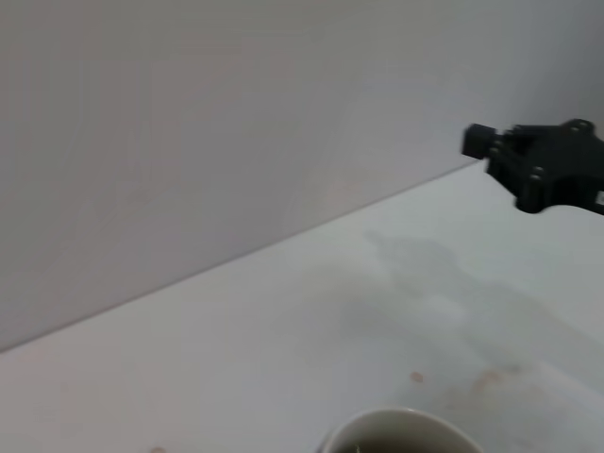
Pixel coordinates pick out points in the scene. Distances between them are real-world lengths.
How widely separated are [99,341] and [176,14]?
292 mm

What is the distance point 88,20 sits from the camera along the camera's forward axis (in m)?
0.397

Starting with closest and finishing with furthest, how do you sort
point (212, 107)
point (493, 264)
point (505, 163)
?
point (505, 163), point (212, 107), point (493, 264)

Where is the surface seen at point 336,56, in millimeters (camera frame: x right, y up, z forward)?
(39, 165, 549)

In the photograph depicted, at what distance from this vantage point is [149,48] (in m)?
0.435

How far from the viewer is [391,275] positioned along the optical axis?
60.5 cm

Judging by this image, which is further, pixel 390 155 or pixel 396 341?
pixel 390 155

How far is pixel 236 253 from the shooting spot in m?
0.621

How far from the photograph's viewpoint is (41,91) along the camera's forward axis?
1.321ft

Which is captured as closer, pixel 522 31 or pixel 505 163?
pixel 505 163

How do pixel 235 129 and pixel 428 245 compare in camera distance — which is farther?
pixel 428 245

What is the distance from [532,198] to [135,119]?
301mm

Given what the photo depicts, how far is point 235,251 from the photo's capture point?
0.618 metres

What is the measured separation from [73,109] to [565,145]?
35.0 cm

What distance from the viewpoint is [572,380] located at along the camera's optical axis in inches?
19.65

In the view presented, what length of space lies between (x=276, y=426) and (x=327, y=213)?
287 millimetres

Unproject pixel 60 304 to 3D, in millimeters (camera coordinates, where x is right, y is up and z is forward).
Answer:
(-209, -67, 515)

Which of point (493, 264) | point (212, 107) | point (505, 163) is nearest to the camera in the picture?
point (505, 163)

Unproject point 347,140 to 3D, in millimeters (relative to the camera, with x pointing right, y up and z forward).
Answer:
(56, 97, 625)

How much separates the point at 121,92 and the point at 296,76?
0.550ft

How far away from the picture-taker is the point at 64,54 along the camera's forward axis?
15.70 inches

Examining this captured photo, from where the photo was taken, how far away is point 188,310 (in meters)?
0.559

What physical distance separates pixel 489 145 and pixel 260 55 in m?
0.208
